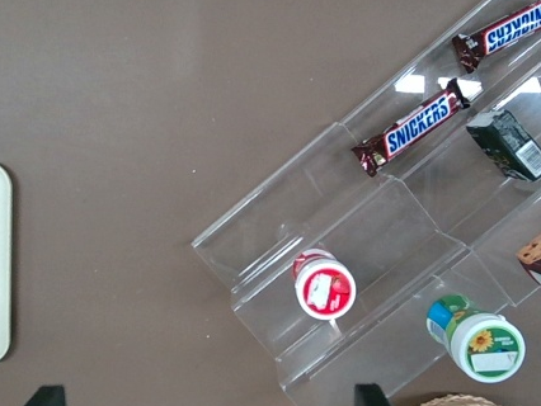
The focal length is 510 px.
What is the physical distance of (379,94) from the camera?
0.59m

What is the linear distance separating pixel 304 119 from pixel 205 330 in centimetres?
28.5

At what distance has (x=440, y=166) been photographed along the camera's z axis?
1.973ft

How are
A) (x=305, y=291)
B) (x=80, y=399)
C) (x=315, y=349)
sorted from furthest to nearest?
1. (x=80, y=399)
2. (x=315, y=349)
3. (x=305, y=291)

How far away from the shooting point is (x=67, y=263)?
611 mm

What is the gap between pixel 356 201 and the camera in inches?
23.83

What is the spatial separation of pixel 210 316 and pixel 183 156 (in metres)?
0.20

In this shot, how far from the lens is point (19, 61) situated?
588mm

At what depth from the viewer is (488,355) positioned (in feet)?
1.24

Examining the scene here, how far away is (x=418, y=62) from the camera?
588 millimetres

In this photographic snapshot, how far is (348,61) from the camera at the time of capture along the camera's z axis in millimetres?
593

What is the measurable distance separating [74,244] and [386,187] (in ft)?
1.26

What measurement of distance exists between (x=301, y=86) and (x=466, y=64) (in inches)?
7.08

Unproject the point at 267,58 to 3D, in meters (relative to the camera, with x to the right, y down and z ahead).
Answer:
(-0.004, -0.168, 0.591)

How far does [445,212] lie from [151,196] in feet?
1.15

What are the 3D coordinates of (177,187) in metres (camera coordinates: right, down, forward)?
(-0.113, -0.019, 0.604)

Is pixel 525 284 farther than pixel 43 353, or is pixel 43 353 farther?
pixel 43 353

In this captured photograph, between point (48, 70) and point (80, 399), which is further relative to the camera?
point (80, 399)

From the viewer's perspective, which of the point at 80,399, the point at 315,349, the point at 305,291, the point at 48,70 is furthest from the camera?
the point at 80,399

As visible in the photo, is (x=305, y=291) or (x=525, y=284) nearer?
(x=305, y=291)

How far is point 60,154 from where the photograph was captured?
1.963ft

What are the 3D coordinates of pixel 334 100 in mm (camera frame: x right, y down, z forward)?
(75, -120, 597)

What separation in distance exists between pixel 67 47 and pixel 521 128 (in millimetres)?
497
